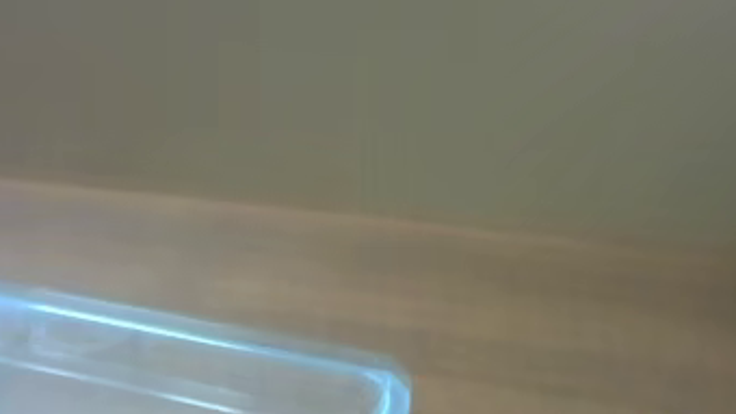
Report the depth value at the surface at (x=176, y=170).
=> ~71.2 centimetres
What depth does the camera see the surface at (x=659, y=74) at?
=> ~53.9 centimetres
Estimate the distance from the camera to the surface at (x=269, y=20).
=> ~62.2 centimetres
